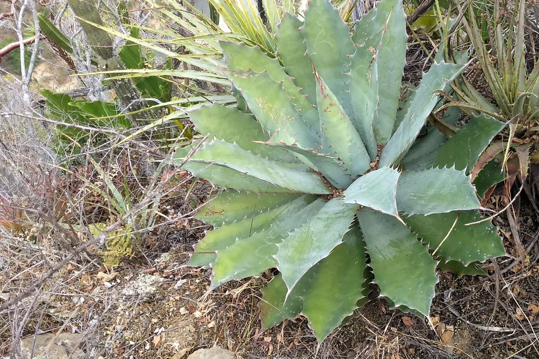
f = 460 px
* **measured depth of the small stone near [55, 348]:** 123 centimetres
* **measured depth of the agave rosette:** 113 centimetres
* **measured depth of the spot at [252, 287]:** 125 centimetres
